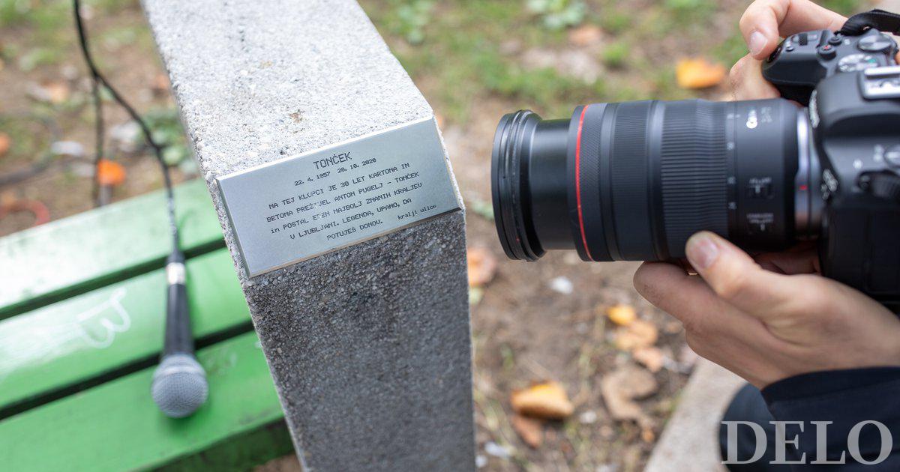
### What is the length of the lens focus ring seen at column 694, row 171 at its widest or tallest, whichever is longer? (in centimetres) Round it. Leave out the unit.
8

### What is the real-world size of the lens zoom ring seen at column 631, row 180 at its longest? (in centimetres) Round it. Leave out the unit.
8

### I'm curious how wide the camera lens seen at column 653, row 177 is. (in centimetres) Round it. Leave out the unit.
8

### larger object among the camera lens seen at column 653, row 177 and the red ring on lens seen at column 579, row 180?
camera lens

